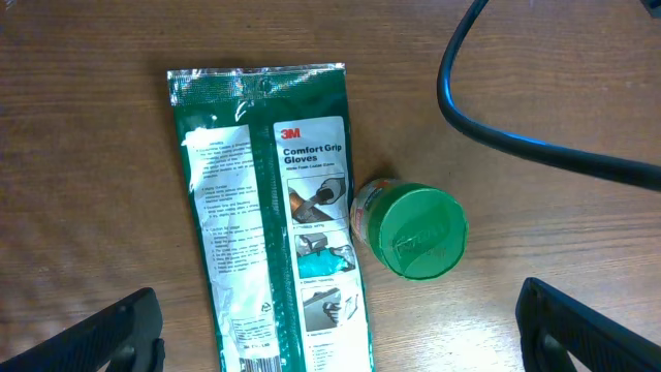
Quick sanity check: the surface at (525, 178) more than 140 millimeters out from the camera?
yes
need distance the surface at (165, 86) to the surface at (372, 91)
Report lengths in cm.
roughly 17.2 centimeters
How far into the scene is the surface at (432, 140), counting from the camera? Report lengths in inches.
roughly 12.2 inches
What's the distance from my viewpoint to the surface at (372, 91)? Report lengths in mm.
roughly 297 millimeters
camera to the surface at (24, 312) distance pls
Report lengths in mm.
roughly 266 millimeters
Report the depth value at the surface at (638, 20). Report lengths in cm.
roughly 33.6 centimeters
